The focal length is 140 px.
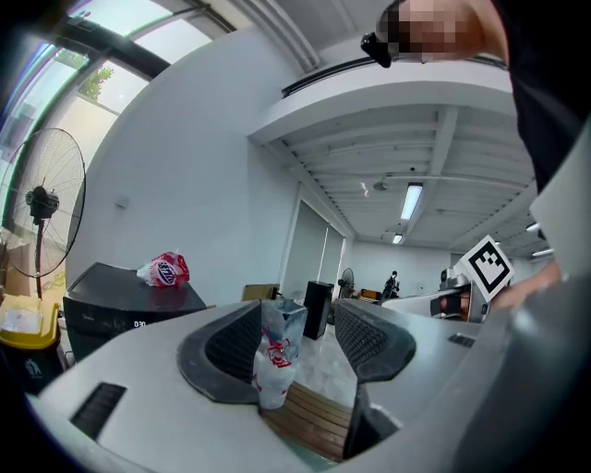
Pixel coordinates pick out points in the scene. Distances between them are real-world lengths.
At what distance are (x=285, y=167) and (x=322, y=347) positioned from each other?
9.968 ft

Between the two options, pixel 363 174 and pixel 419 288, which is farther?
pixel 419 288

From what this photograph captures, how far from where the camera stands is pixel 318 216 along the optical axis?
3.351m

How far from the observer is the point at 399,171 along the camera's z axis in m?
1.678

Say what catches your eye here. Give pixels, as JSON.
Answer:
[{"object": "machine", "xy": [112, 309]}]

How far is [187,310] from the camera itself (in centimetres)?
44.5

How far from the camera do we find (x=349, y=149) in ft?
5.256

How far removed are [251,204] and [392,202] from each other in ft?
8.948

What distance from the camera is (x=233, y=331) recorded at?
0.061m

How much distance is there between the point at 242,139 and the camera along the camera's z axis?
1.356 m

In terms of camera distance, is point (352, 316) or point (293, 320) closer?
point (352, 316)

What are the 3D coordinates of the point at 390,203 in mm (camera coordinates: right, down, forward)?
(1947, -675, 2625)

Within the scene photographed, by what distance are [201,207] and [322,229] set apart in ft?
9.557

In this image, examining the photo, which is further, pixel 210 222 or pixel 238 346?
pixel 210 222

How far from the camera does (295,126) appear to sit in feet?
3.869

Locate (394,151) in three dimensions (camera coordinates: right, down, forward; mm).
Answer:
(1209, -1053, 1395)

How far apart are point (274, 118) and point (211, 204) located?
1.080 meters

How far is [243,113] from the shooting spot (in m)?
1.282
